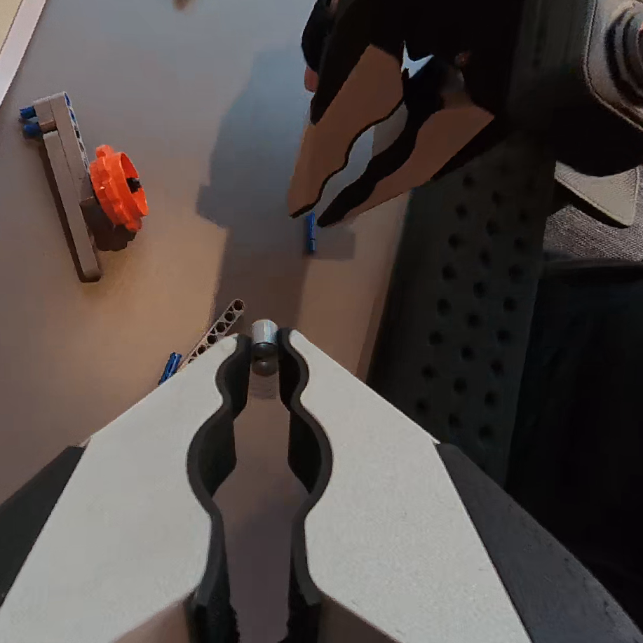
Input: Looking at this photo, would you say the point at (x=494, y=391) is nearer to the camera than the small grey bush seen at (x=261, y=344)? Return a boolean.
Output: False
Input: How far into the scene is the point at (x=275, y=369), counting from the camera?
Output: 14.4 cm or so.
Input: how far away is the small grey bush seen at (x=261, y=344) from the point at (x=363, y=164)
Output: Straight line: 25.0 cm.
